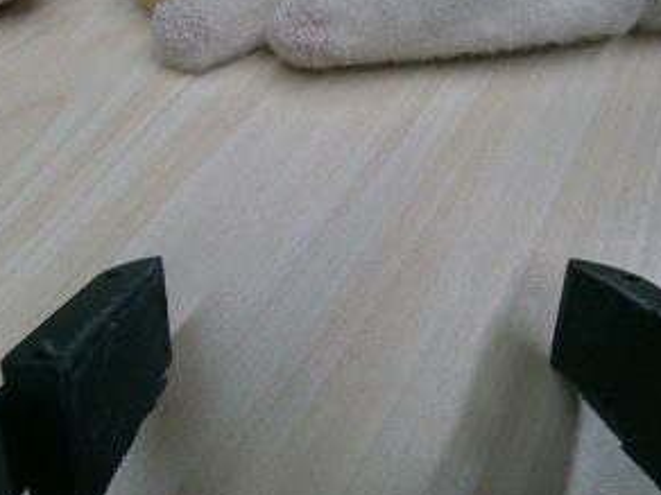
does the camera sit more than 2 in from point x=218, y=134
yes
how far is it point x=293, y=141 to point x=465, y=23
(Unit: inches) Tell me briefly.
From point x=293, y=141 to point x=465, y=23 it is 2.3 in.
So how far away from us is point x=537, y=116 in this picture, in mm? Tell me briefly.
Point x=537, y=116 has a depth from the camera of 137 mm.
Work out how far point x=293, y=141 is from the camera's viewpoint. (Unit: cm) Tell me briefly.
The camera is separated from point x=293, y=141 by 13.0 cm.
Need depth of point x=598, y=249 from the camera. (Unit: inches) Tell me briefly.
Seen from the camera, point x=598, y=249 lies at a depth of 4.6 in.
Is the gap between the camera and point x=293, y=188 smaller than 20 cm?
yes
